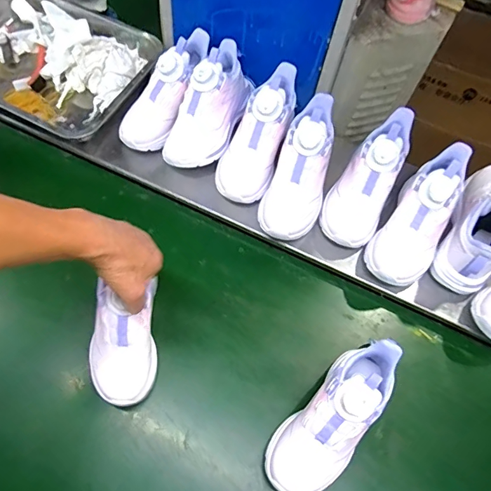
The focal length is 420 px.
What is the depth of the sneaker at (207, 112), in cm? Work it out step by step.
Edges: (233, 40), (174, 167)
Physical span parallel to the image plane ≈ 21.9 cm
Span in the image = sqrt((233 - 174)^2 + (167 - 40)^2) = 140 px
Distance = focal length * physical span / span in the image = 420 * 21.9 / 140 = 65.7 cm
